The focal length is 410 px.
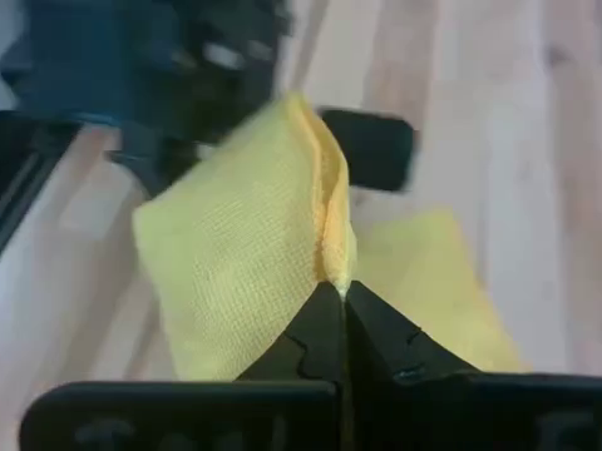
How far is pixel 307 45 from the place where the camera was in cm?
31.9

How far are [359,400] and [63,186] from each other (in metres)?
0.246

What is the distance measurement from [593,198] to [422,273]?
124mm

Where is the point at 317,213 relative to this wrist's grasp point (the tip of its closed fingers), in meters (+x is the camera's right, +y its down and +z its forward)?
(-0.003, -0.023, 0.014)

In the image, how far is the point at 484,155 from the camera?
267mm

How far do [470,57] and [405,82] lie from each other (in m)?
0.060

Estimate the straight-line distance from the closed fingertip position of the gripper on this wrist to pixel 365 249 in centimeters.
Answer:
12.8

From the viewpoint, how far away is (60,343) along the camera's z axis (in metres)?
0.209

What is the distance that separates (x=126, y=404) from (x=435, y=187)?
24.5 centimetres

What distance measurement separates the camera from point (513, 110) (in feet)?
0.941

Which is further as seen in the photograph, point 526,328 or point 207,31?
point 526,328

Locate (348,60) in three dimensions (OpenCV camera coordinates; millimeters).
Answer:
(36, -125, 310)

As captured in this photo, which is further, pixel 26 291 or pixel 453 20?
pixel 453 20

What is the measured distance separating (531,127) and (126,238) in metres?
0.274

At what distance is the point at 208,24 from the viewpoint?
4.77 inches

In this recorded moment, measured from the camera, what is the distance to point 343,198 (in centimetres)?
12.3

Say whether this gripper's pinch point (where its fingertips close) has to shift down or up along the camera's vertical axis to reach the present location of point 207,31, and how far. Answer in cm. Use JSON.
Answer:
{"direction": "up", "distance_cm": 7.8}

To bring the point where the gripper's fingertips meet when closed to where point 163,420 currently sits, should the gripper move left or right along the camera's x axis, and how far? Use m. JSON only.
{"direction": "left", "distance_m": 0.020}

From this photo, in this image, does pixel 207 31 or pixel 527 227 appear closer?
pixel 207 31

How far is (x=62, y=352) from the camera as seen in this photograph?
0.207 metres

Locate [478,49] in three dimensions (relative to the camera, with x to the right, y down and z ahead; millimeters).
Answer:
(137, -137, 317)

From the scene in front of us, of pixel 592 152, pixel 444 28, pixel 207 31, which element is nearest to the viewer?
pixel 207 31

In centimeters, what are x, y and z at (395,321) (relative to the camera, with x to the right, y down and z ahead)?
(1.9, 1.9, 8.1)

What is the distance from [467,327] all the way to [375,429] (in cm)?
16.1

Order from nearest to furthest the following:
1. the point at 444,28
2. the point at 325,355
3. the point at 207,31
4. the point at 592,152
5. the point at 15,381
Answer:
the point at 325,355
the point at 207,31
the point at 15,381
the point at 592,152
the point at 444,28

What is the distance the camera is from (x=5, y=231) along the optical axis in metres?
0.238

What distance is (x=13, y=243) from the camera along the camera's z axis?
0.770 feet
